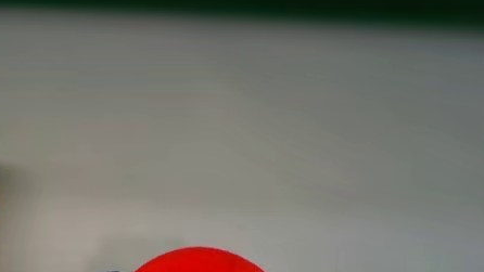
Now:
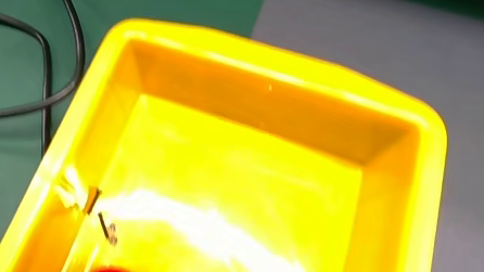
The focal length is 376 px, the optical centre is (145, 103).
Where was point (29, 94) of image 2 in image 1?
out of view
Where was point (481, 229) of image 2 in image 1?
[86, 221]
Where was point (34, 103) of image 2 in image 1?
out of view
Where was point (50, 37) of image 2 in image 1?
out of view
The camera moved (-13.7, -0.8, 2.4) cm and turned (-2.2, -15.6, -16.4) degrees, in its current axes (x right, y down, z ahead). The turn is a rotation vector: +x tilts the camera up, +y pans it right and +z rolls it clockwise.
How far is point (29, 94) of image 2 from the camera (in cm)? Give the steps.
Same point in image 1: out of view, so can't triangulate
Depth: about 19.4 cm
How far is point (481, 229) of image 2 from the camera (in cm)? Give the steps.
Same point in image 1: (86, 221)
Lens distortion: small
With the camera's turn undone = (86, 221) rotated by (2.2, 15.6, 16.4) degrees = (160, 197)
Parallax in x = 160 - 481 = -321 px
Pixels from centre = 160 - 145 = 15 px
Depth = (focal length * move right - pixels from centre * move ahead) / parallax = (376 * (-13.7) - 15 * 2.4) / (-321) = (-5151.2 - 36) / (-321) = -5187.2 / (-321) = 16.2 cm
